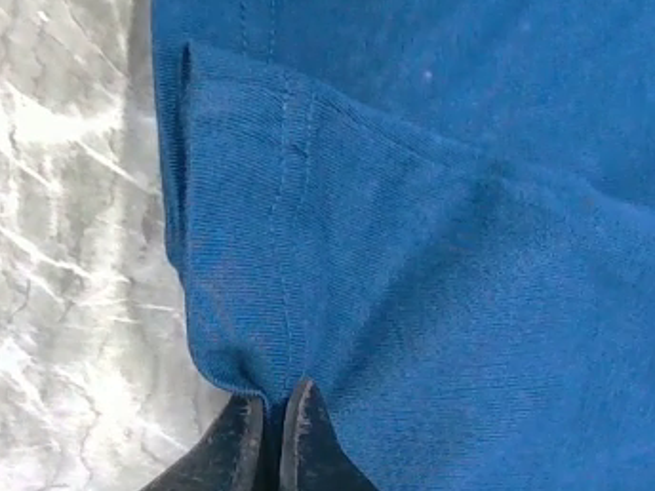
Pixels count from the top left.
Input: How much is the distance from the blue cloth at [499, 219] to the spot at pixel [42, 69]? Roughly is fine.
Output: Roughly 10 centimeters.
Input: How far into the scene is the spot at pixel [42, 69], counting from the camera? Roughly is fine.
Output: Estimated at 16 centimeters.
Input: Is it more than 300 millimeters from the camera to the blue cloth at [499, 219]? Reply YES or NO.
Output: NO.
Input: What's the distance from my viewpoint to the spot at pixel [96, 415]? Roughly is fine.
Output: I'd say 17 centimeters.
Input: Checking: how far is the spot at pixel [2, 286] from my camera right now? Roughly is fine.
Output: It's 16 centimeters away.
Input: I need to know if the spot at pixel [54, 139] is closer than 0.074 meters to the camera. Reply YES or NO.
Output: NO.
